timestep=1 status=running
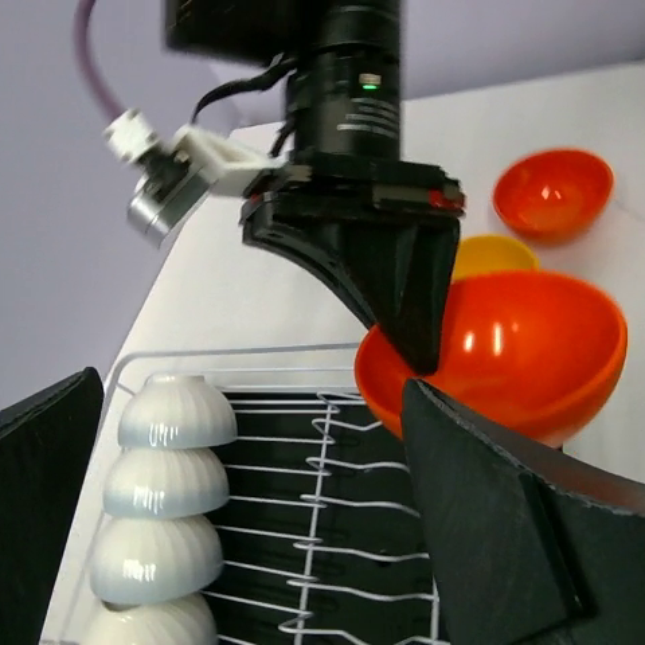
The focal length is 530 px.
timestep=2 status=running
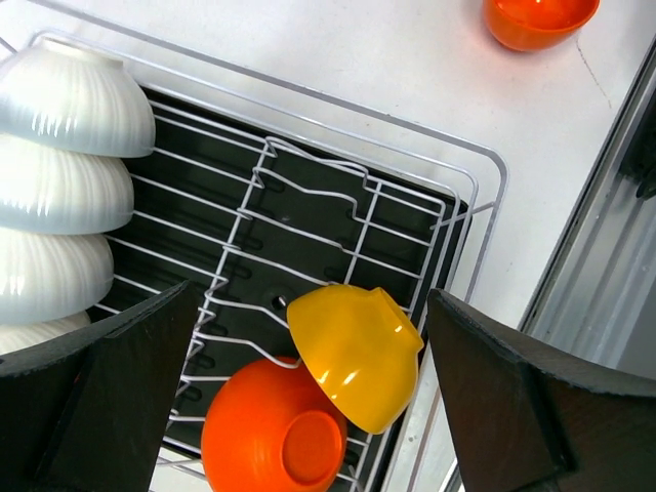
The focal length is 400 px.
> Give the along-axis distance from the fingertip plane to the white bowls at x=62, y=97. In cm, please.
16.7
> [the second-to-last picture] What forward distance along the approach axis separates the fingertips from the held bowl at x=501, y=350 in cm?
7.8
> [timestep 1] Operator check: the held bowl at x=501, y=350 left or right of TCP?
right
